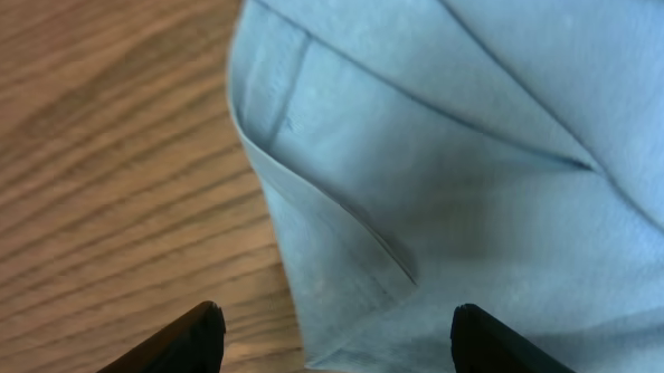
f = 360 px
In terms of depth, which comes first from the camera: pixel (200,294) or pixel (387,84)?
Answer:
pixel (387,84)
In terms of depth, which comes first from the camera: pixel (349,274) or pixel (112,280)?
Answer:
pixel (349,274)
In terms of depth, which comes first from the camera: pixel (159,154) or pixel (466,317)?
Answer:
pixel (466,317)
